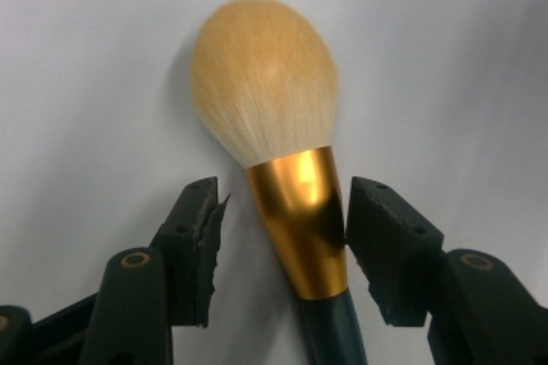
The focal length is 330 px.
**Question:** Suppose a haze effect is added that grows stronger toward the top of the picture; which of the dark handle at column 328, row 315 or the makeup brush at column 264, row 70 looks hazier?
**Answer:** the makeup brush

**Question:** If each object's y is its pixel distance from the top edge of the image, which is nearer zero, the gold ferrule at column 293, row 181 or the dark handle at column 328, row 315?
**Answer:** the gold ferrule

